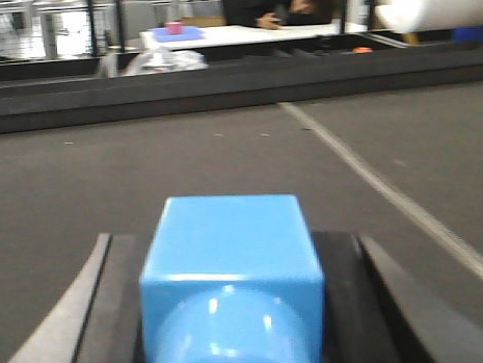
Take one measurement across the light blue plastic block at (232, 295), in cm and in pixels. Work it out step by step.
True size ~ 2.9 cm
Edges: (141, 295), (323, 295)
Size in the image = 323 - 141 = 182 px
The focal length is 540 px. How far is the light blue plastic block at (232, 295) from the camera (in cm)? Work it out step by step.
Depth = focal length * true size / size in the image = 540 * 2.9 / 182 = 8.6 cm
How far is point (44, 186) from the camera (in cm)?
88.1
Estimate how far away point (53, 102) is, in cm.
119.2
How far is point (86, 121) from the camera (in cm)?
121.3
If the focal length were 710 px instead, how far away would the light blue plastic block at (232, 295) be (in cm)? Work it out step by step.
Depth = focal length * true size / size in the image = 710 * 2.9 / 182 = 11.3 cm
